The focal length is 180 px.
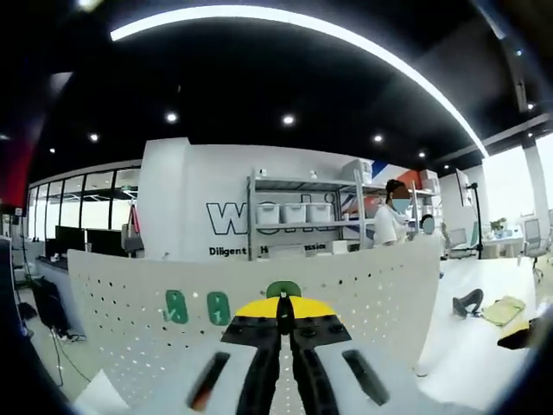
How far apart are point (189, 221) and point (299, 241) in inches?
65.29

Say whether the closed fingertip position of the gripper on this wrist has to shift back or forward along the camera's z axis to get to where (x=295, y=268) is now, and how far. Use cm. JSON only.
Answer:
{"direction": "forward", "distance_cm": 8.3}

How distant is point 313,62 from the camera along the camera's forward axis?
5.470 feet

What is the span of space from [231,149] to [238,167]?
1.117 feet

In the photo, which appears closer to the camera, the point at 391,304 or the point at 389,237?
the point at 391,304

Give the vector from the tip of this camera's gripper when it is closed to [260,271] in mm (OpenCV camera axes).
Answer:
(-21, 17, 72)

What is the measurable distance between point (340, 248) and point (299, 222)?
2.589 feet

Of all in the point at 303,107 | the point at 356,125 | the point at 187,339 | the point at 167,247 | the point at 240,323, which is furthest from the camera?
the point at 356,125

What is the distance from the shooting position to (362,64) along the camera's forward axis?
1.58 meters

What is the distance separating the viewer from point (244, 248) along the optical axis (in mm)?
2575

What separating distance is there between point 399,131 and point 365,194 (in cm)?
155.2

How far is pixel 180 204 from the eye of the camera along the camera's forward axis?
2.20m

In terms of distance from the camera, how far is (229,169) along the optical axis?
2666 mm

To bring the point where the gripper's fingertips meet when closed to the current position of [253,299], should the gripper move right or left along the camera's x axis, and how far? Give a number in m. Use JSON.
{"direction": "left", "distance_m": 0.029}

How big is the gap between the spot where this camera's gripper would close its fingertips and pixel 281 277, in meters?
0.08

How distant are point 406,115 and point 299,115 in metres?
1.98

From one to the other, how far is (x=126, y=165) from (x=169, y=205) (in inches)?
70.56

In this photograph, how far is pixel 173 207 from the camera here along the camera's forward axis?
2.14 metres

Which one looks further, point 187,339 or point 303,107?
point 303,107

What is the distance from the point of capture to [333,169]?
3167 millimetres

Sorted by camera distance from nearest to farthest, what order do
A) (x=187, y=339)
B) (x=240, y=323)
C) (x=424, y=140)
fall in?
(x=240, y=323), (x=187, y=339), (x=424, y=140)

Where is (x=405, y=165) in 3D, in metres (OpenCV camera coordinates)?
(3.259, -1.209, 3.872)

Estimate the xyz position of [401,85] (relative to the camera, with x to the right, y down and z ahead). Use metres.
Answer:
(1.764, -1.857, 1.753)

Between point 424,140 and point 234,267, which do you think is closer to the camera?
point 234,267

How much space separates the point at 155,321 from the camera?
15.6 centimetres

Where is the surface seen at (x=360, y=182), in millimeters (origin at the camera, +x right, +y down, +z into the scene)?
(1162, -422, 2473)

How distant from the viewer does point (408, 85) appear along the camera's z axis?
170.6cm
